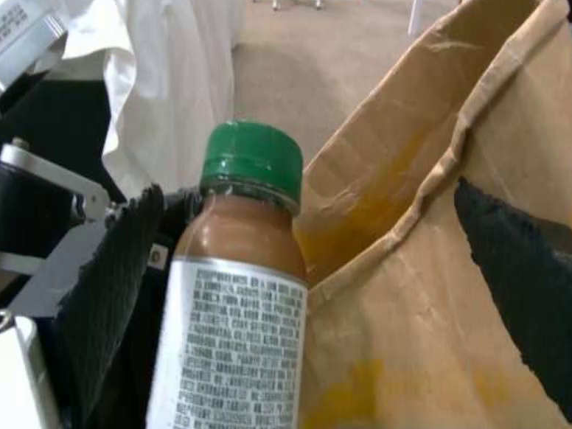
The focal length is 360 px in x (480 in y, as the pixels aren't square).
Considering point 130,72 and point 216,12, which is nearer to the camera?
point 130,72

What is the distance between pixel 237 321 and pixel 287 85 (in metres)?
1.536

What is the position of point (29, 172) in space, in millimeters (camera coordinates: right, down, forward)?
(-104, -13, 142)

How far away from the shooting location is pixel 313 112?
1370 mm

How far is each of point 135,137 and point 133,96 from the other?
0.045m

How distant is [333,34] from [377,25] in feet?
1.496

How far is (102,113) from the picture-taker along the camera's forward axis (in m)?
0.487

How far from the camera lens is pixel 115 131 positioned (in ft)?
1.498

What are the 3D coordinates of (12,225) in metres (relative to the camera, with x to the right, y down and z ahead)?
(-0.108, 0.003, 0.140)

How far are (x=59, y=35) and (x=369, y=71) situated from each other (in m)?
1.740

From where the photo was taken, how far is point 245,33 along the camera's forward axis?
226.9cm

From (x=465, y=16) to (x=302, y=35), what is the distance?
2.261 meters

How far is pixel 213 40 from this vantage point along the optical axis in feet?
3.127

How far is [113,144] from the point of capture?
0.469m

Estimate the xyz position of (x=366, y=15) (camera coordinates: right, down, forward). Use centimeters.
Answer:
(64.0, -119.1, 282.6)

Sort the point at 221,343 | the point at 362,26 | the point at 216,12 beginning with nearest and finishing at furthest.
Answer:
1. the point at 221,343
2. the point at 216,12
3. the point at 362,26

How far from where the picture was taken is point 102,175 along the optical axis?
0.528 m

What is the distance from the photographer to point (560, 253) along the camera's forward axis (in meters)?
0.083

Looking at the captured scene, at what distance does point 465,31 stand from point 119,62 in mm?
402

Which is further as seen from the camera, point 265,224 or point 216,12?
point 216,12

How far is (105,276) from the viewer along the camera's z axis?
8.7 centimetres

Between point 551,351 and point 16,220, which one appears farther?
point 16,220

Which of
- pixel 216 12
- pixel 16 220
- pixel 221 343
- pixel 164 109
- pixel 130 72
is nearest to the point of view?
pixel 221 343
